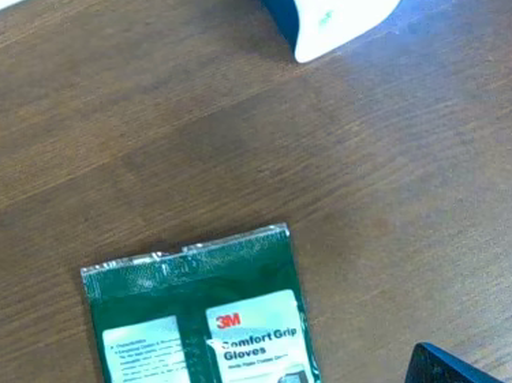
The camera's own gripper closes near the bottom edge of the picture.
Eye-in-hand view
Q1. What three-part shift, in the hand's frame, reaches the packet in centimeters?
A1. 1.4 centimetres to the right, 14.5 centimetres down and 14.1 centimetres forward to reach the packet.

